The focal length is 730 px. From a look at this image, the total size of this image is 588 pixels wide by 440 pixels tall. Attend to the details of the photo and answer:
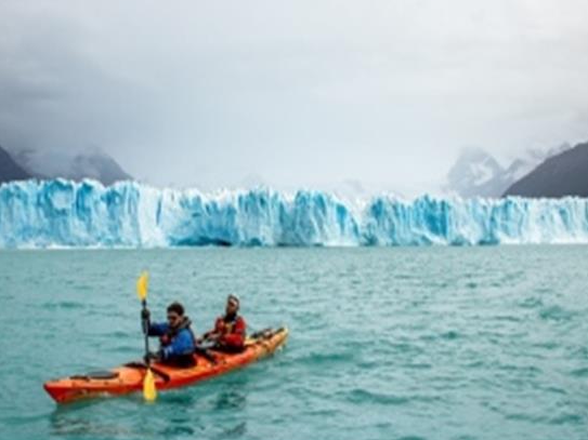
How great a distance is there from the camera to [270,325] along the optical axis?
70.1ft

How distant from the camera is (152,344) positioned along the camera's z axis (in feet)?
58.0

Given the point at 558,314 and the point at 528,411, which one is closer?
the point at 528,411

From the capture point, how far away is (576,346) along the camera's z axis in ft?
49.8

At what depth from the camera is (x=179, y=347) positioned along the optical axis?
11875 mm

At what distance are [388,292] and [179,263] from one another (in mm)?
29730

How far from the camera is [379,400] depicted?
35.9 feet

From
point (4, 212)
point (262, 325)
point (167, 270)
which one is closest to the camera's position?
point (262, 325)

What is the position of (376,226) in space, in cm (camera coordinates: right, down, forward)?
(783, 64, 7023)

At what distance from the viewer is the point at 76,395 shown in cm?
1043

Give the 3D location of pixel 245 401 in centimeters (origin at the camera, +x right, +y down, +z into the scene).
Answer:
(-75, 280, 1108)

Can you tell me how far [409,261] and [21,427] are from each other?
1991 inches

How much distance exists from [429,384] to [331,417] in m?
2.88

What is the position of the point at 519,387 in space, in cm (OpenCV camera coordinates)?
(354, 265, 1168)

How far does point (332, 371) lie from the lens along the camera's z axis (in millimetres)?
13591

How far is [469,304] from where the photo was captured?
2586cm

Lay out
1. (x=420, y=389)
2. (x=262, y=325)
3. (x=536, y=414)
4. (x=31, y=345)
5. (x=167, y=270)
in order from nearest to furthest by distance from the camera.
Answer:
(x=536, y=414), (x=420, y=389), (x=31, y=345), (x=262, y=325), (x=167, y=270)

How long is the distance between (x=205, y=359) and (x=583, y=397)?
19.9 feet

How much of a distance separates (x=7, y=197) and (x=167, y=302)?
42.0 meters

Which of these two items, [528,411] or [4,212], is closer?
[528,411]

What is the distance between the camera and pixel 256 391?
11.8 m

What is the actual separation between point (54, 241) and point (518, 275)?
4311 cm
